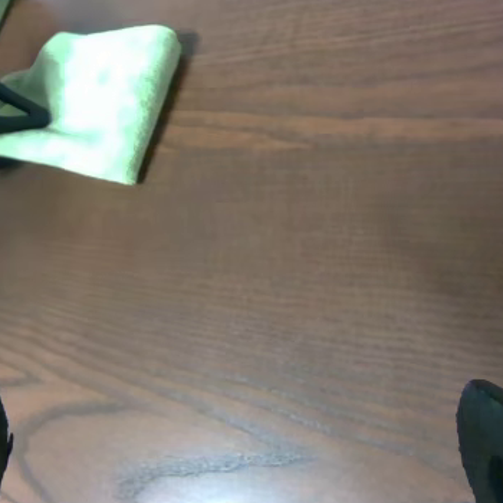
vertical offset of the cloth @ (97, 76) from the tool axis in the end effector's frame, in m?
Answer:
0.045 m up.
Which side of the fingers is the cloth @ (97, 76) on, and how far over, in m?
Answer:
0.100 m left.
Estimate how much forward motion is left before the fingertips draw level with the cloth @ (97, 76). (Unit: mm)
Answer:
316 mm.
